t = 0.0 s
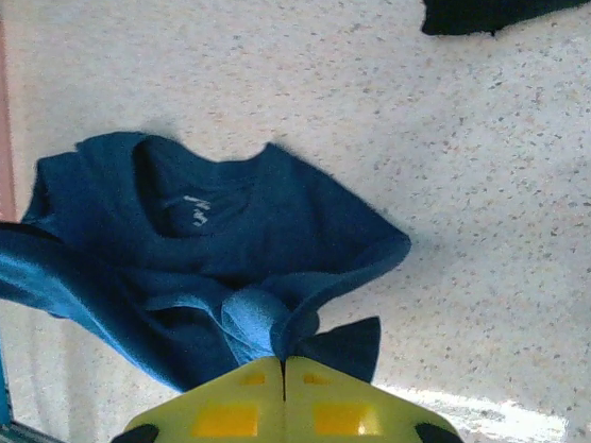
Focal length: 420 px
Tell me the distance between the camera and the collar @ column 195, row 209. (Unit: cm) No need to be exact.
39
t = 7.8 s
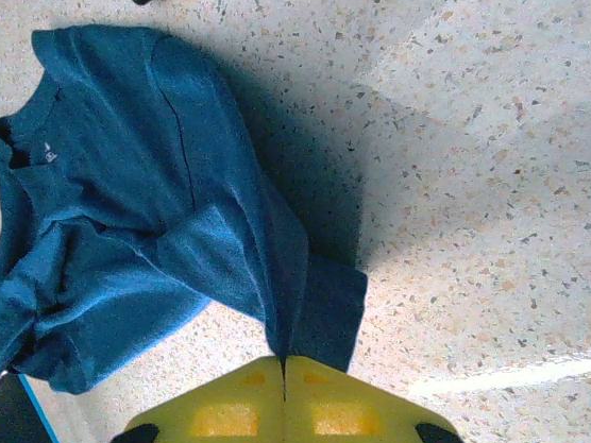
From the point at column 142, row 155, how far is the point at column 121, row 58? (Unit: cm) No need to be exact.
6
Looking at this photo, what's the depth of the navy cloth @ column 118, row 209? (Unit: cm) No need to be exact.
28
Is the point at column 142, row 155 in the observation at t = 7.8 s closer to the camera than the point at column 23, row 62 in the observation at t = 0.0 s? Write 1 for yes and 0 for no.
1
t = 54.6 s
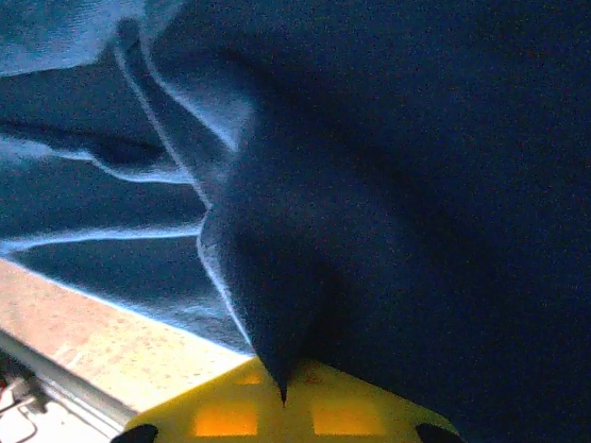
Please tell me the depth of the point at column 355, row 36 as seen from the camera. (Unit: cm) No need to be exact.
10
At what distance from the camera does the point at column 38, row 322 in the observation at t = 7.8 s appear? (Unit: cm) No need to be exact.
39
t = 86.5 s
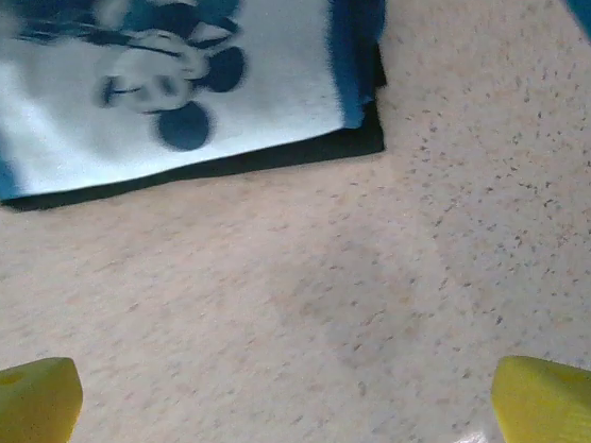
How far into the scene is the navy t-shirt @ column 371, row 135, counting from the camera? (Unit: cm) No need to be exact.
23
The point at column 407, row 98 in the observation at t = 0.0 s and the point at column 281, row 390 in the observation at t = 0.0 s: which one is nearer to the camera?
point at column 281, row 390 in the observation at t = 0.0 s
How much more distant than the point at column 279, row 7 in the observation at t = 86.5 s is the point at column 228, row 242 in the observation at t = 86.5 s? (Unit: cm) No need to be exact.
5
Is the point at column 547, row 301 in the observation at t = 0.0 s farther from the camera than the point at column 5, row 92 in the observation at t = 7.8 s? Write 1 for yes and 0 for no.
0
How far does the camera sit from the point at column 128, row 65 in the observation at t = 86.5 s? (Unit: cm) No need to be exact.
20
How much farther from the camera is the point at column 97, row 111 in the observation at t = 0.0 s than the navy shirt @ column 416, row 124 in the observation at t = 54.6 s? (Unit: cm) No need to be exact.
36
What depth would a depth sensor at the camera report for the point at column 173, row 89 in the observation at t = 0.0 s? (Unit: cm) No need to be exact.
39
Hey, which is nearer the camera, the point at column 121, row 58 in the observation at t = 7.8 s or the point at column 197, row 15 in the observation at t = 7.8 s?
point at column 197, row 15 in the observation at t = 7.8 s
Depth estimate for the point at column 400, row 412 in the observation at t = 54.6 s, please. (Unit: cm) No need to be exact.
7
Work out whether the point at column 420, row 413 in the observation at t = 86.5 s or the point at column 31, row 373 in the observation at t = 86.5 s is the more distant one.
point at column 420, row 413 in the observation at t = 86.5 s
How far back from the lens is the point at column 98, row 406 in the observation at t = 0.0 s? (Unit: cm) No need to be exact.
53
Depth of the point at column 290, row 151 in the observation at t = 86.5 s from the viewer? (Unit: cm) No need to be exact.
24
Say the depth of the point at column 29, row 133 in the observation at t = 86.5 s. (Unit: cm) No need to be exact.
22
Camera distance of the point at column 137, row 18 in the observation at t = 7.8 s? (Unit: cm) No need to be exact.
23
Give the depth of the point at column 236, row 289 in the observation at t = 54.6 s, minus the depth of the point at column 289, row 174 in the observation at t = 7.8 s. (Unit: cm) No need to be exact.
-10
